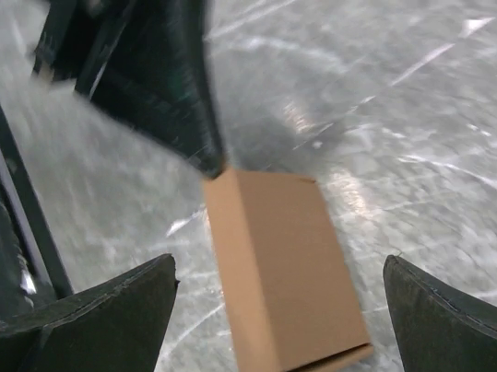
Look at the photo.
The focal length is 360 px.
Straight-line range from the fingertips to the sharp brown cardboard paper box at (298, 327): 7.2 centimetres.
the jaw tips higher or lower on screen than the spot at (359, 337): Higher.
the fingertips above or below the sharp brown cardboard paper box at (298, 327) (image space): Above.
